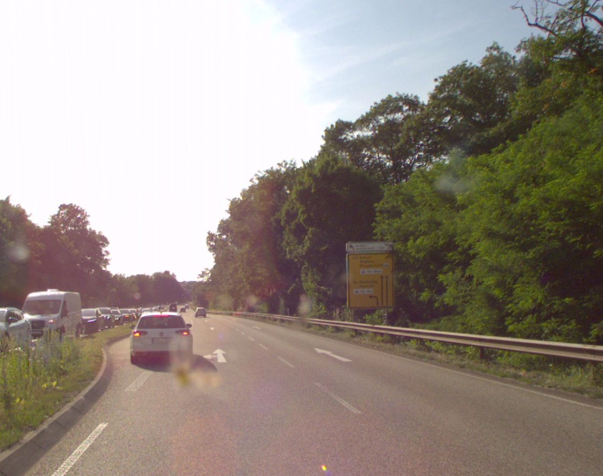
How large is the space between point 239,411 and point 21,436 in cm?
322

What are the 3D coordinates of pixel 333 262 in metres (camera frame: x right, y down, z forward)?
(2.01, 1.82, 39.12)

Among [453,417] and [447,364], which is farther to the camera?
[447,364]

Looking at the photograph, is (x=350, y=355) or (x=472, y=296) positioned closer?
(x=350, y=355)

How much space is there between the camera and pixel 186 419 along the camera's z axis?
6757 mm

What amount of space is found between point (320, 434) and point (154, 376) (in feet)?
20.1

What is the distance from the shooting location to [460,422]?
7166mm

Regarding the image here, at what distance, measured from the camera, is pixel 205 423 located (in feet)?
21.5

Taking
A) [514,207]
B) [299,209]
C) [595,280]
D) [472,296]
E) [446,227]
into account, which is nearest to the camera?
[514,207]

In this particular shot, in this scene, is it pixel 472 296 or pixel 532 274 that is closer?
pixel 532 274

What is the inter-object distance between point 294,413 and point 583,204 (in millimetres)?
11268

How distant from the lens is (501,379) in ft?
37.7

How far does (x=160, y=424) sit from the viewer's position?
646 centimetres

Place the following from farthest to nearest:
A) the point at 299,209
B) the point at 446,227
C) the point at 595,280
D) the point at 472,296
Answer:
the point at 299,209, the point at 446,227, the point at 472,296, the point at 595,280

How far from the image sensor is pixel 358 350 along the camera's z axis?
1864 cm

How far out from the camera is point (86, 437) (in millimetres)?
5528

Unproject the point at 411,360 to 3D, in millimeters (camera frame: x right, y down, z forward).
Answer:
(2938, 3411, 15182)

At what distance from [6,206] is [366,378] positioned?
57531mm

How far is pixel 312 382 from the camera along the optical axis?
1049 cm

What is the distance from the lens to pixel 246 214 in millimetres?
59265

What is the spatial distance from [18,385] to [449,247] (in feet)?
76.2

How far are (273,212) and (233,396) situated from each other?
2058 inches

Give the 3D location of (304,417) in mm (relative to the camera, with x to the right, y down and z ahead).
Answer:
(16, 2412, 7038)
